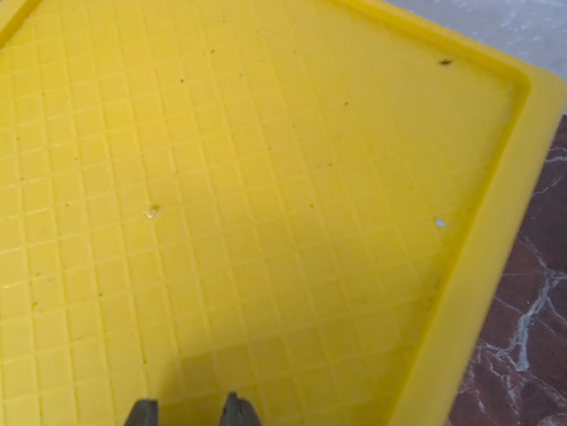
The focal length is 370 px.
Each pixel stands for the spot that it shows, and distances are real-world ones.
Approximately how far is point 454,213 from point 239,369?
0.253 feet

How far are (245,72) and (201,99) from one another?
18 mm

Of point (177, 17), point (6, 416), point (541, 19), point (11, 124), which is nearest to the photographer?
point (6, 416)

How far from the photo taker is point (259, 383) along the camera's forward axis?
10.3 cm

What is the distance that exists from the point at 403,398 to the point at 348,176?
0.059m

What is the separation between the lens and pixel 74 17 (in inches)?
4.90

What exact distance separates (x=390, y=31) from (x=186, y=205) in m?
0.092

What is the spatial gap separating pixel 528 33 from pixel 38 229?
0.450m

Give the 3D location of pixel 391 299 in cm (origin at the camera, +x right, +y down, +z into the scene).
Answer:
(2.8, 2.3, 11.7)

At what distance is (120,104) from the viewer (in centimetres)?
11.9

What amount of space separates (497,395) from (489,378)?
0.040ft

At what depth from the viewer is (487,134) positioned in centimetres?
13.6

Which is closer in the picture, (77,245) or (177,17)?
(77,245)

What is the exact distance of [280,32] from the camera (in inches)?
5.38

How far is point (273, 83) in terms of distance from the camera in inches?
5.17

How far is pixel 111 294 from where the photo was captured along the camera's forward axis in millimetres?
102

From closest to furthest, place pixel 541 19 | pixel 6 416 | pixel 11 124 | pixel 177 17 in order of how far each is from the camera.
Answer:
pixel 6 416
pixel 11 124
pixel 177 17
pixel 541 19

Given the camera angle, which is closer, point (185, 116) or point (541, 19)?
point (185, 116)

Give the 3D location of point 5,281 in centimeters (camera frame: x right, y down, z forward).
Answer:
(-8.3, 2.0, 9.7)

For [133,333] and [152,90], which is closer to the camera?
[133,333]

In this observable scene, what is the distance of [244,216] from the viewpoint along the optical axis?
11.7 cm

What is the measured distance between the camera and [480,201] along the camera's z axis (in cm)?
12.9

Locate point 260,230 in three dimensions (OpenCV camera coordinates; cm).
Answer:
(-0.8, 0.5, 11.7)
